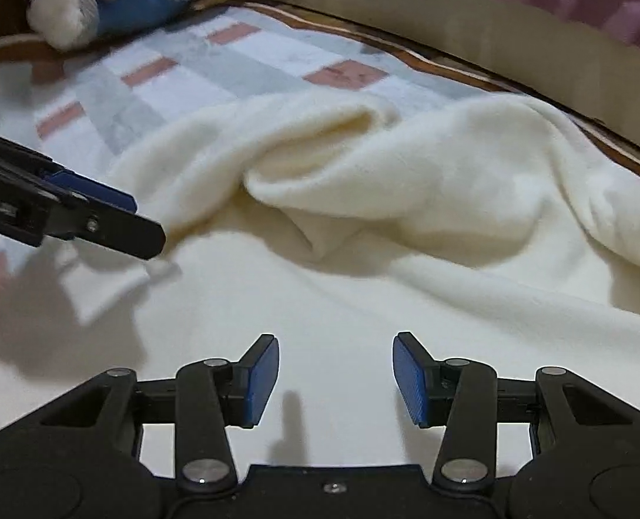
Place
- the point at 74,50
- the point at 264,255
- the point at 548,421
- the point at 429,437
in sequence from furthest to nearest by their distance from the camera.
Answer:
the point at 74,50 > the point at 264,255 > the point at 429,437 > the point at 548,421

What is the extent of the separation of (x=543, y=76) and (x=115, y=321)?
399 mm

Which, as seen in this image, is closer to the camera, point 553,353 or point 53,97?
point 553,353

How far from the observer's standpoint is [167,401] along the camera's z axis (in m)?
0.088

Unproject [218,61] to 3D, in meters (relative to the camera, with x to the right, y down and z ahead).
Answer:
(-0.125, -0.239, 0.485)

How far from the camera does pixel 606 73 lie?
0.286m

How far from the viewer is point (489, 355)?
197 millimetres

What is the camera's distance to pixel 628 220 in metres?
0.186

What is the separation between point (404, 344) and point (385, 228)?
4.99 inches

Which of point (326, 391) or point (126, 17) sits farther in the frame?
point (126, 17)

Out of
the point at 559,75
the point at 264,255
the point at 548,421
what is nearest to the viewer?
the point at 548,421

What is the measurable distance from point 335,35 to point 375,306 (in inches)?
15.86

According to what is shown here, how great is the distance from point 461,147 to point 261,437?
0.165 metres

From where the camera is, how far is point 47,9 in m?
0.486

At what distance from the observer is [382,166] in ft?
0.641

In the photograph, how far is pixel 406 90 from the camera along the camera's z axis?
0.381 metres

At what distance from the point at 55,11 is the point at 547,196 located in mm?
679

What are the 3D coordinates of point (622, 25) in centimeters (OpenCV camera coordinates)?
(23.3, -17.9, 24.3)

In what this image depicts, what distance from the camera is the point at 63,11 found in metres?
0.495

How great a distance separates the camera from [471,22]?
377 mm

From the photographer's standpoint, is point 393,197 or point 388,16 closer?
point 393,197

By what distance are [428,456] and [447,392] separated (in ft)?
0.303

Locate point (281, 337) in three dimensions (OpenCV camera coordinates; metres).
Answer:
(-0.020, 0.040, 0.222)
